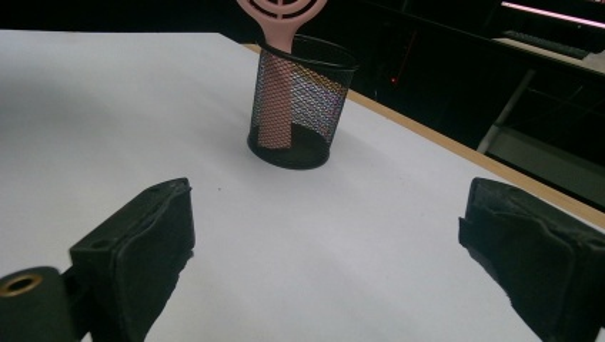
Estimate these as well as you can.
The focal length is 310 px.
closer: point (491, 308) or the cup near (300, 107):
point (491, 308)
more distant: point (113, 163) or point (484, 225):
point (113, 163)
camera-to-point (541, 177) distance (inches):
56.9
point (261, 292) depth from viewpoint (inches):
6.9
point (73, 57) depth value (inches):
14.9
